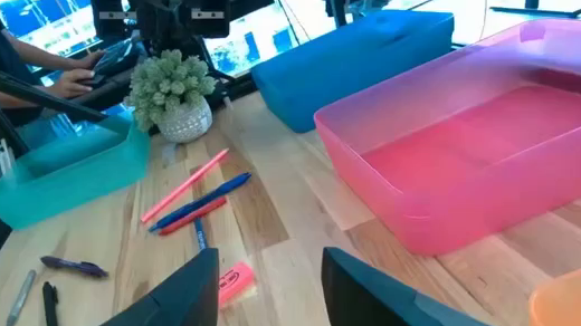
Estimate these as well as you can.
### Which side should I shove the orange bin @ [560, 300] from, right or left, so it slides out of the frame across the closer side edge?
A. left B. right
A. left

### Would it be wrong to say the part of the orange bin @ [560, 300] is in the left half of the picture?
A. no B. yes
B. yes

